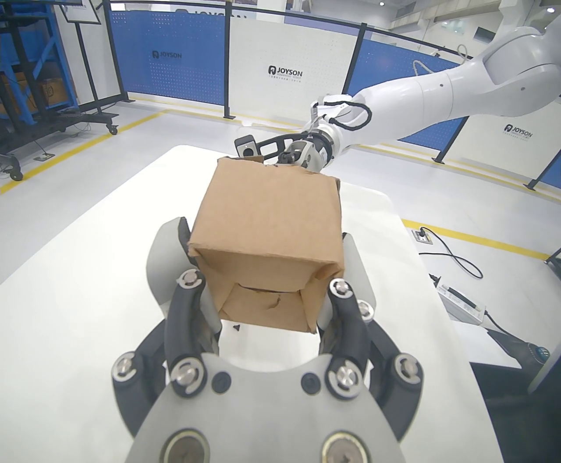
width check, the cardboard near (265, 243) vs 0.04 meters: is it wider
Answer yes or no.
yes
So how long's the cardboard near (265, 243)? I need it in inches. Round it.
4 inches
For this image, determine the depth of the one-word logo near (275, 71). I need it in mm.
2443 millimeters
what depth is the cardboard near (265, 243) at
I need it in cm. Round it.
9 centimeters
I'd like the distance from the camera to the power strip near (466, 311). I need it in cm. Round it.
97 centimeters
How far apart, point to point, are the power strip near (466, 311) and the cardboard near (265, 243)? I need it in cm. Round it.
136 centimeters
